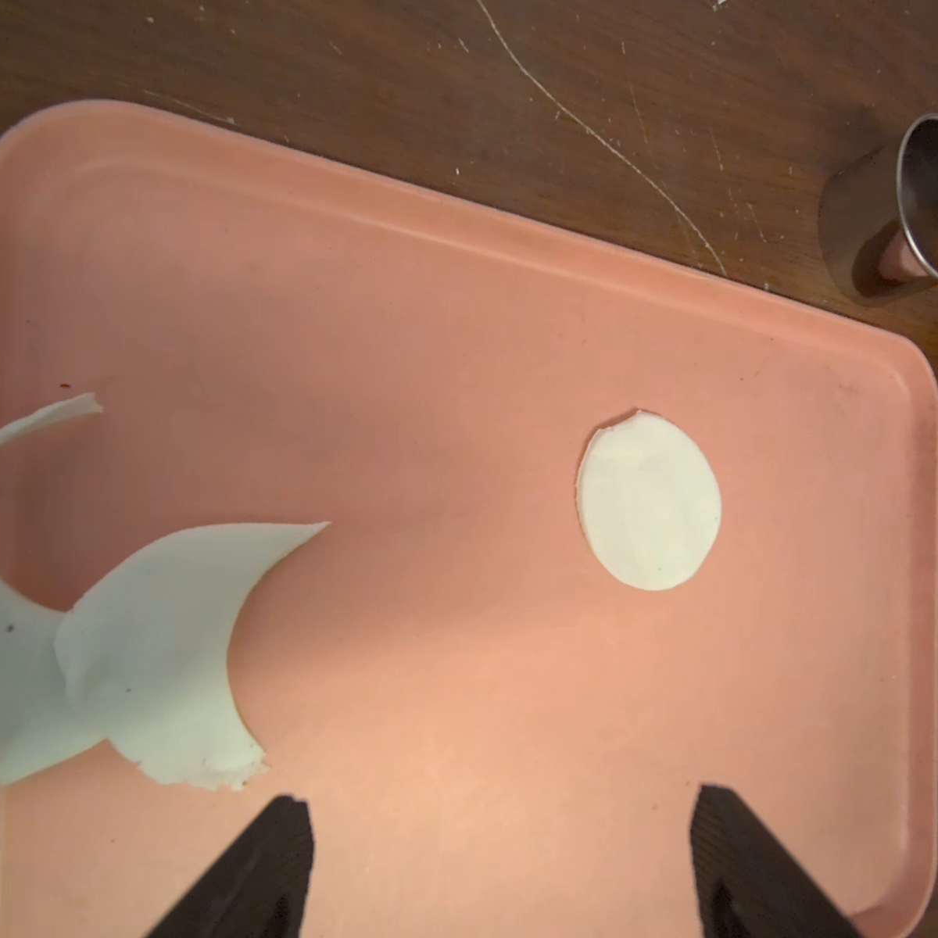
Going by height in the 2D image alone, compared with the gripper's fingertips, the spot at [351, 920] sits lower.
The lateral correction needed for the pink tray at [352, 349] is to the left.
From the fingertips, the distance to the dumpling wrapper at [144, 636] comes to 10.0 cm.
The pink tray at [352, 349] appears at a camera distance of 17.0 cm.
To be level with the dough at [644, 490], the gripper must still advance 12.8 cm.
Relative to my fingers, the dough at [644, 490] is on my right.
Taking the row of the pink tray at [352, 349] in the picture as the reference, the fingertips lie below it.
